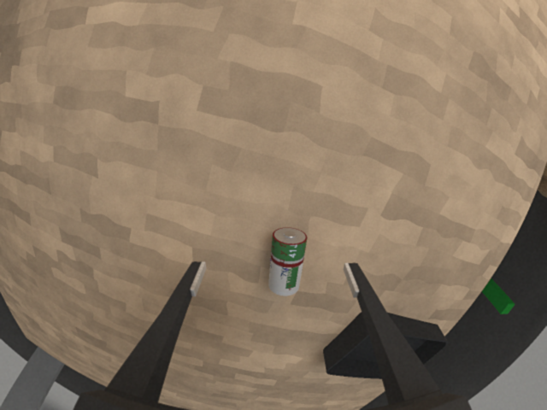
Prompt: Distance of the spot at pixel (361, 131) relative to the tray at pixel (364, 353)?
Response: 27 centimeters

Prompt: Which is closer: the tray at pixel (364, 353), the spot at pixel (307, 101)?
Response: The spot at pixel (307, 101)

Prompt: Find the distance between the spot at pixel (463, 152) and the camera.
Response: 16 centimeters

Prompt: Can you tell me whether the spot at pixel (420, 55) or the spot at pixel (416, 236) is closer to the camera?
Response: The spot at pixel (420, 55)

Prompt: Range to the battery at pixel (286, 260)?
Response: 17 centimeters

